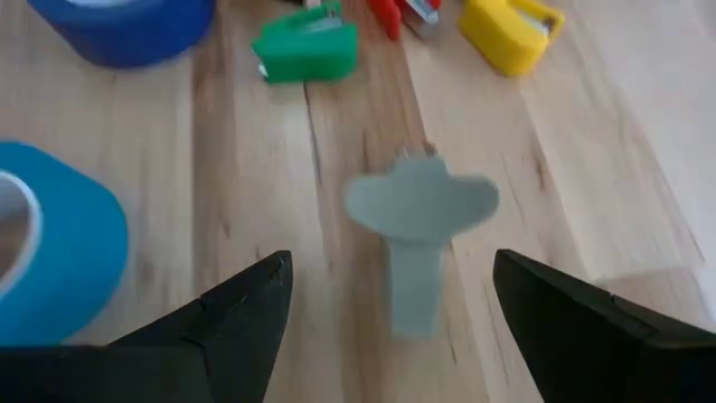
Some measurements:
[request] Looking at a transparency of this image from the side where it reads correctly, is the dark blue tape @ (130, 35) to the right or left?
[reply] Left.
[request] If the picture stays fixed, which way must the frame move to put the dark blue tape in the centre, left or right?
[reply] Left.
